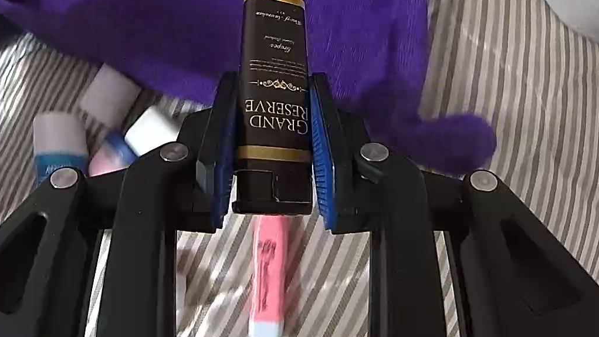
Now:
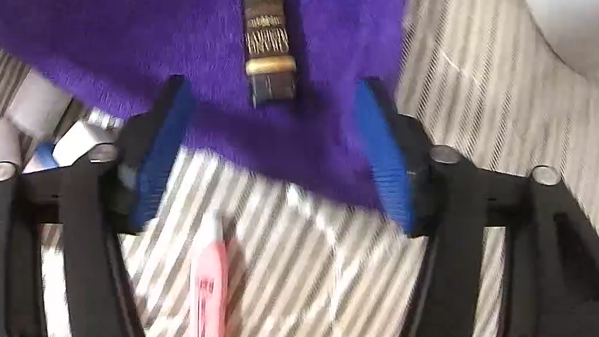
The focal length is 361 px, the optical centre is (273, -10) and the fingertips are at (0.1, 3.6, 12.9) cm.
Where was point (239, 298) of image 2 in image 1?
[298, 262]
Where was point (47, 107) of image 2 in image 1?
[117, 98]
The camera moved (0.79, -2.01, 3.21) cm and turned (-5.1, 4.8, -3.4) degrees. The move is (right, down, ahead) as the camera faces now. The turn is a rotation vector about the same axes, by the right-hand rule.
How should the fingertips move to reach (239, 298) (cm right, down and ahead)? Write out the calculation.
Match in image 1: (298, 262)
Lens distortion: too large to triangulate
Depth by eye ≈ 12.1 cm
Right of the camera ≈ -1.6 cm
Down from the camera ≈ 14.2 cm
Offset = (right, down, depth) − fingertips = (-1.6, 14.2, 12.1) − (0.1, 3.6, 12.9) = (-1.7, 10.6, -0.8) cm
Between the fingers? no
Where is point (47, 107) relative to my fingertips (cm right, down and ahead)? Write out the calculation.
Match in image 1: (117, 98)
Lens distortion: too large to triangulate
Depth by eye ≈ 15.1 cm
Right of the camera ≈ -11.6 cm
Down from the camera ≈ 6.0 cm
Offset = (right, down, depth) − fingertips = (-11.6, 6.0, 15.1) − (0.1, 3.6, 12.9) = (-11.7, 2.4, 2.2) cm
Between the fingers? no
